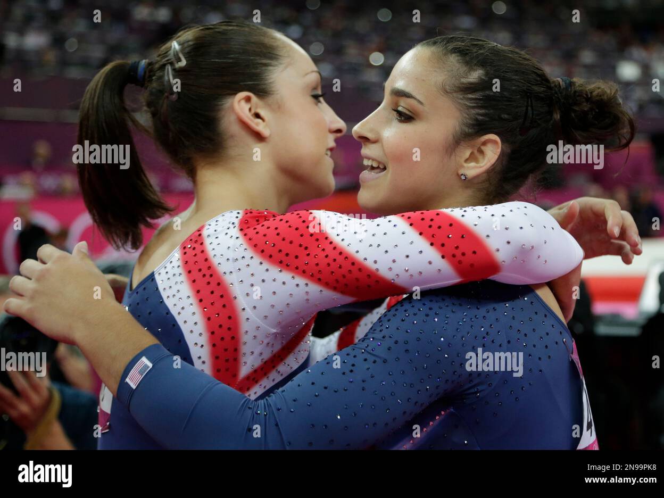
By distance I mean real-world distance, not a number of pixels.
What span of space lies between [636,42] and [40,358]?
1648 cm

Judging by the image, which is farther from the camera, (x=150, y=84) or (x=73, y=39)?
(x=73, y=39)

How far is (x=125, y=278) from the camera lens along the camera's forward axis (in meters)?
1.54

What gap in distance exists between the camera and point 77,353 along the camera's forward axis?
264 centimetres

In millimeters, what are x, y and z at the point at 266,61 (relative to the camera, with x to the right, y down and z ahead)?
(-128, -366, 1314)

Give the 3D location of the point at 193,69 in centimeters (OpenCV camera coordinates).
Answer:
(-26, -34, 128)

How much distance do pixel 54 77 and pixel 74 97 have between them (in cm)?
38

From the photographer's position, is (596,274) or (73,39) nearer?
(596,274)

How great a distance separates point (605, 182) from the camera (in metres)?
11.7

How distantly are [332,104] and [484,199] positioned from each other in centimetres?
751

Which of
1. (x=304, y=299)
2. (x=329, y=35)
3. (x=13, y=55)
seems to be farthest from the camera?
(x=329, y=35)

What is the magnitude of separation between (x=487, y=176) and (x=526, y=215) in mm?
237

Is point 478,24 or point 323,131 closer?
point 323,131

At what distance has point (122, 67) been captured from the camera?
1.40 metres

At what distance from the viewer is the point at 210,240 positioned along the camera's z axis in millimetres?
1092

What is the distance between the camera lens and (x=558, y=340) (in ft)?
3.58

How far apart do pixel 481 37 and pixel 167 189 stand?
660 centimetres

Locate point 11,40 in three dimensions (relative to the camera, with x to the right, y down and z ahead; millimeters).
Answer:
(-3806, -2477, 8038)

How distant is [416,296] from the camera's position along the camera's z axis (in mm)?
1039

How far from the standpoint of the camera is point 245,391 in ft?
3.69

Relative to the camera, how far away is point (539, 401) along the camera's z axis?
3.45 feet

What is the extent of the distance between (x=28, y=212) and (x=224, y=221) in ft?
13.9

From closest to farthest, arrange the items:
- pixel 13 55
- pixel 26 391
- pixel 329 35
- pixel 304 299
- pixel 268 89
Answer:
pixel 304 299 < pixel 268 89 < pixel 26 391 < pixel 13 55 < pixel 329 35
